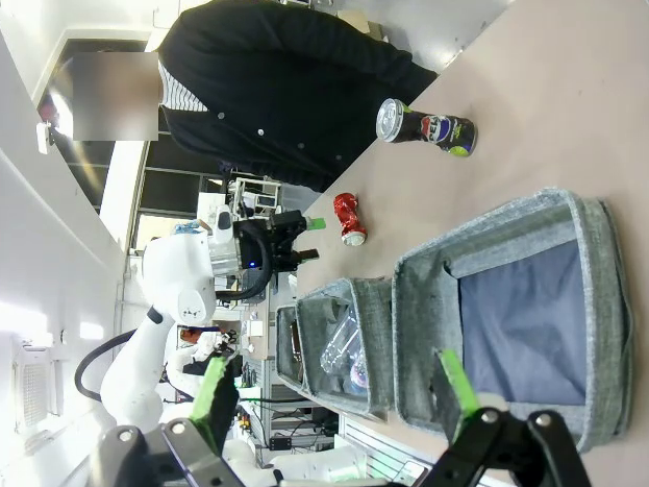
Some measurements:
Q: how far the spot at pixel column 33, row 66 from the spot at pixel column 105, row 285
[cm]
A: roughly 294.6cm
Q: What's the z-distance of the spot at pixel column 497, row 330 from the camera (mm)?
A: The camera is 402mm from the spot at pixel column 497, row 330.
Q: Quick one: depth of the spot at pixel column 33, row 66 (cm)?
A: Its depth is about 291.9cm.
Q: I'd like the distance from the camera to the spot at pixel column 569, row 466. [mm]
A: It's roughly 68mm from the lens.
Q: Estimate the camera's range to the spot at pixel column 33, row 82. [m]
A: Maybe 3.024m.
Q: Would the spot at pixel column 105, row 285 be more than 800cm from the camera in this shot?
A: nope
